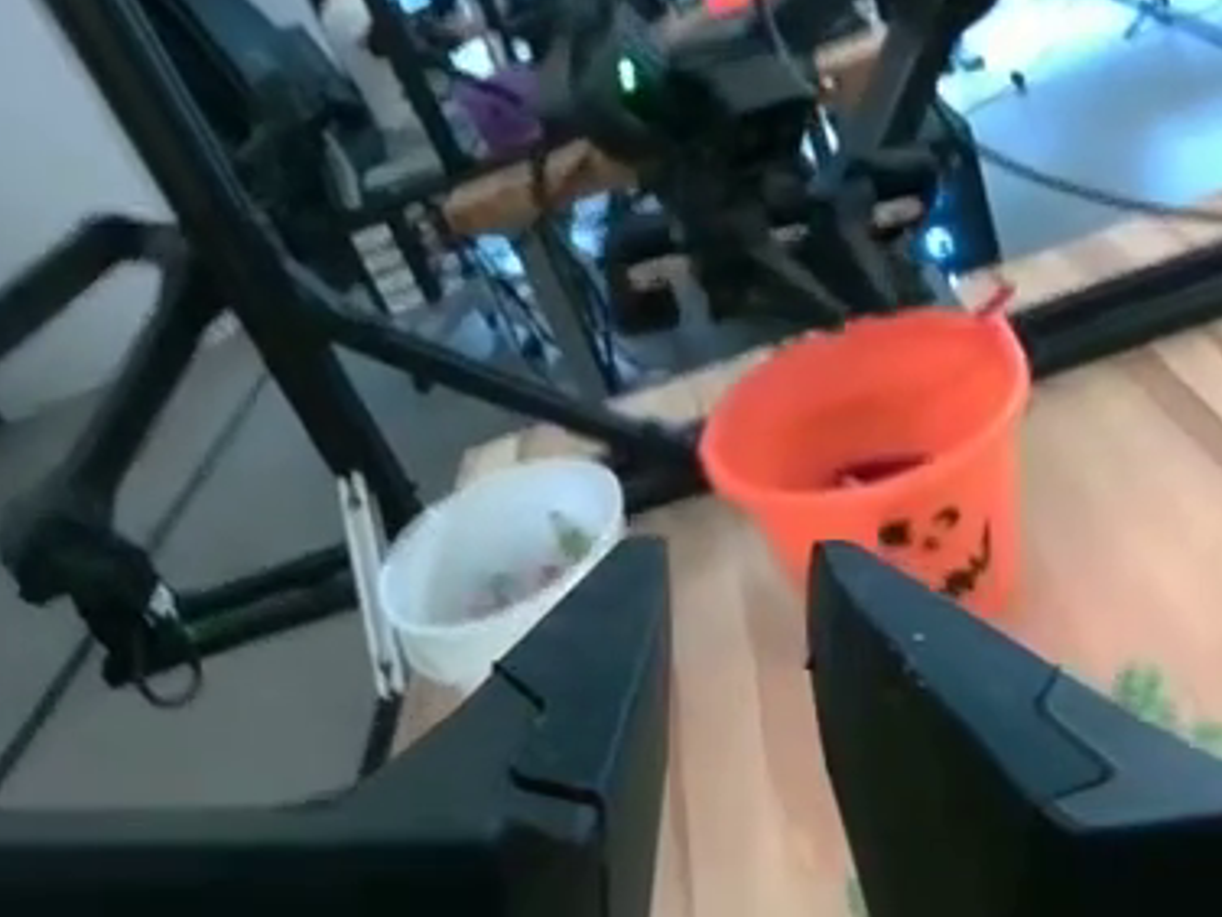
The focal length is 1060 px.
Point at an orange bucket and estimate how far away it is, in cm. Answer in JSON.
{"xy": [859, 434], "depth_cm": 62.5}
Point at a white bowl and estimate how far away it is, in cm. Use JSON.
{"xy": [485, 534], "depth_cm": 65.4}
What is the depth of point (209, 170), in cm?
65.5
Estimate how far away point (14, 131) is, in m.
4.451
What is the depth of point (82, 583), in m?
0.782
